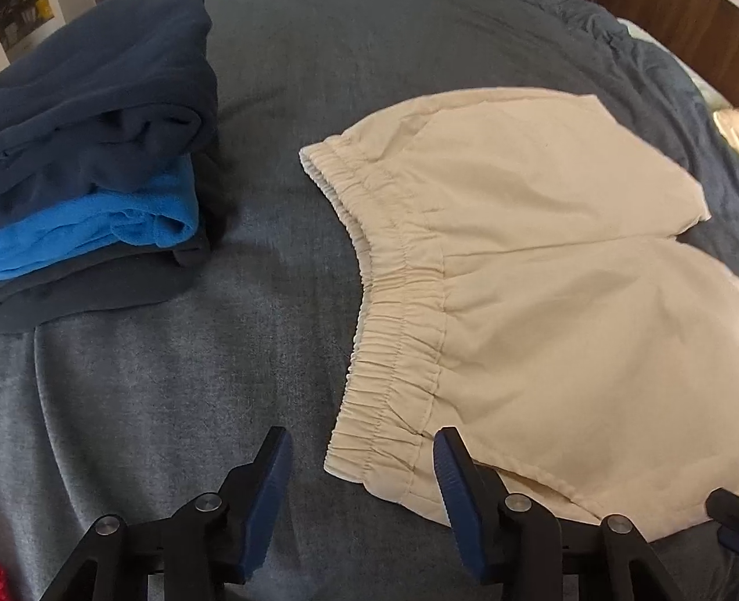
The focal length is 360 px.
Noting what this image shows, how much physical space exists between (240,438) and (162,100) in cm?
15.4

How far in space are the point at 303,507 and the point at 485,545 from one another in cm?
9.3

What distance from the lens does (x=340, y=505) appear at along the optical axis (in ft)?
0.421

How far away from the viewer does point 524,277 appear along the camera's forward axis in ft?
0.586

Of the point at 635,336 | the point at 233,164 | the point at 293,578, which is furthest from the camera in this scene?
the point at 233,164

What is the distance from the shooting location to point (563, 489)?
0.135m

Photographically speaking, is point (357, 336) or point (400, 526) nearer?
point (400, 526)

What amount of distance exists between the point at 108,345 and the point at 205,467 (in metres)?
0.096

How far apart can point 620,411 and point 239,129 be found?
0.326 meters

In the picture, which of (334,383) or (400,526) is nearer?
(400,526)

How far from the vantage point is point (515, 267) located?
0.597 feet

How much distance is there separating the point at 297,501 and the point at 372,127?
9.61 inches

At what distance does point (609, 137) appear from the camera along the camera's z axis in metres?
0.282

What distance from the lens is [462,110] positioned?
0.863ft

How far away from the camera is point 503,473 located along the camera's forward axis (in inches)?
5.38

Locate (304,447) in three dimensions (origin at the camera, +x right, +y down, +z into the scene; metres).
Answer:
(-0.028, 0.063, 0.143)

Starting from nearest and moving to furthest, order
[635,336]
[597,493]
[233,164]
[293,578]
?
[293,578] → [597,493] → [635,336] → [233,164]

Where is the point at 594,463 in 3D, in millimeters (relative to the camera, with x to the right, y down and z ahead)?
(116, 79, 142)

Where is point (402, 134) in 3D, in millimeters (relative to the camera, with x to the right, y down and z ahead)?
(25, -124, 244)

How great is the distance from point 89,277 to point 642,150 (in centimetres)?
50.0

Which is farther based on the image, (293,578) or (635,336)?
(635,336)

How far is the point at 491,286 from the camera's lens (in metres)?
0.175

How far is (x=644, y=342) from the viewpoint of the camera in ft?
0.545
